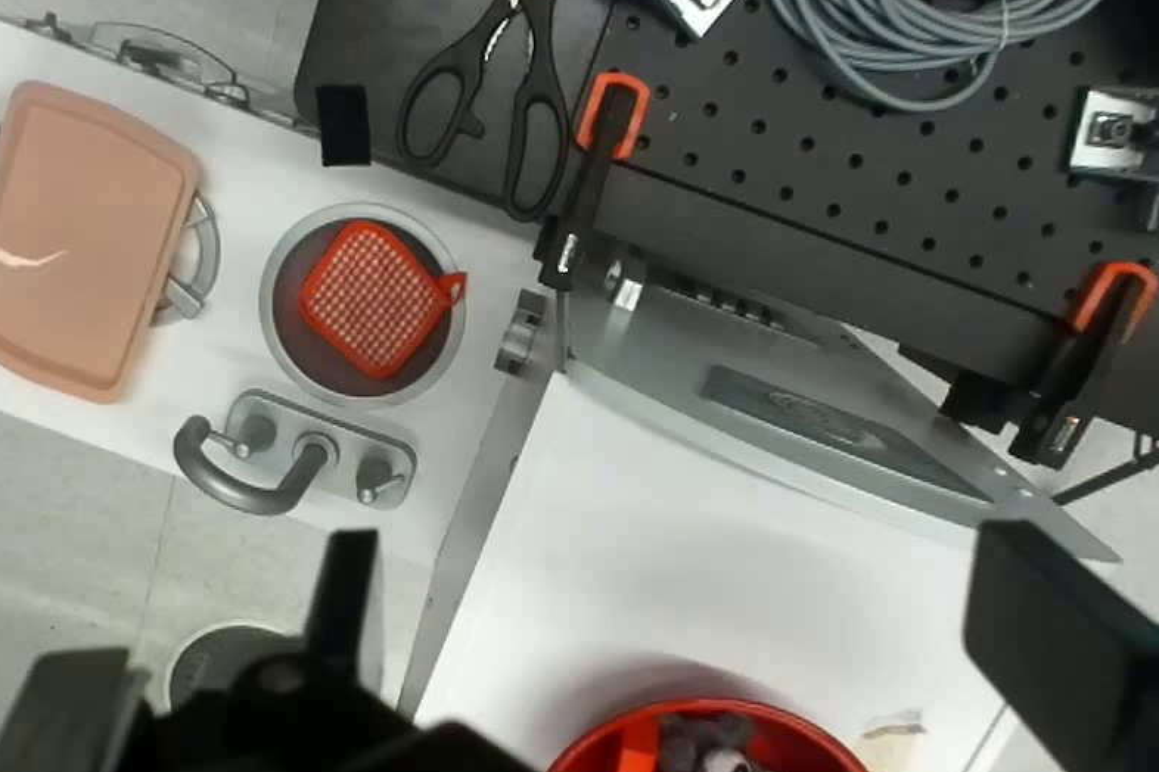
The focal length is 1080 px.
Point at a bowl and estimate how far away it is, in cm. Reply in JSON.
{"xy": [708, 706], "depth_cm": 45.1}
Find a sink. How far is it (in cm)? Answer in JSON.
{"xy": [332, 367], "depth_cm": 88.6}
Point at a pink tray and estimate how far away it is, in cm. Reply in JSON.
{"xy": [75, 239], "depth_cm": 84.1}
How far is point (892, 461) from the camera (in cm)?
47.7
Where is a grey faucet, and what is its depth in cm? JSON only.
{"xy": [254, 498], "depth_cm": 76.1}
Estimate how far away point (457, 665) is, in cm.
51.1
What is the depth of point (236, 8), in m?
1.241
